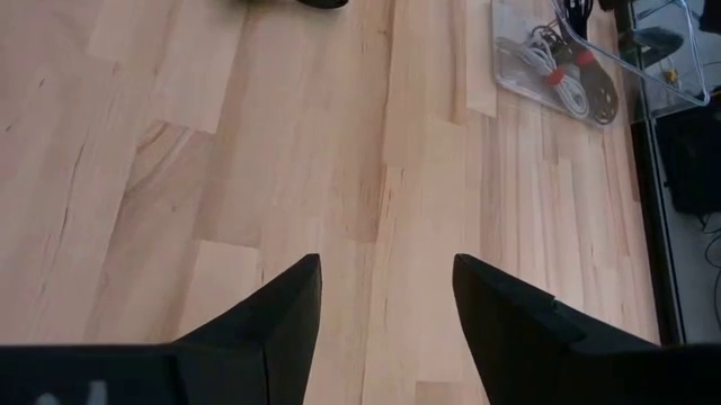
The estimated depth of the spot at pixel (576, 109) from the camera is 18.1in.
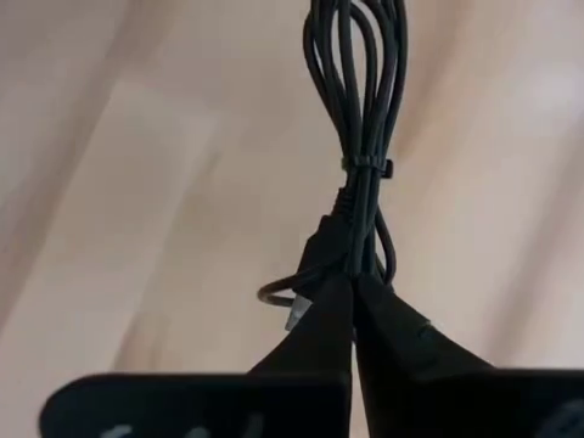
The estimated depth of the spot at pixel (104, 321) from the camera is 6.8in.
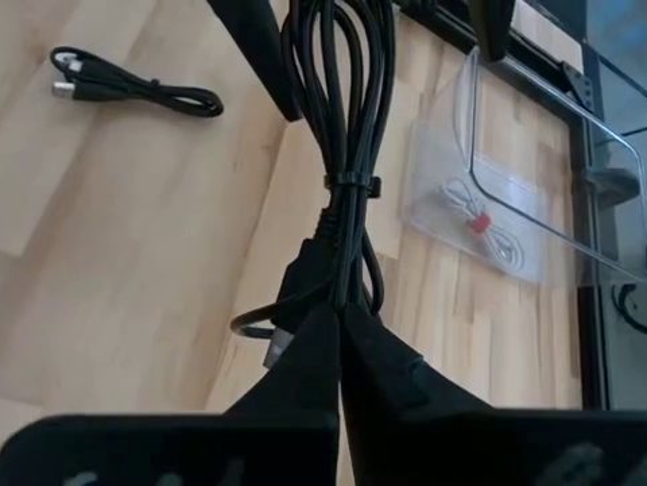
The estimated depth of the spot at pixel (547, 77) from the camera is 24.3in.
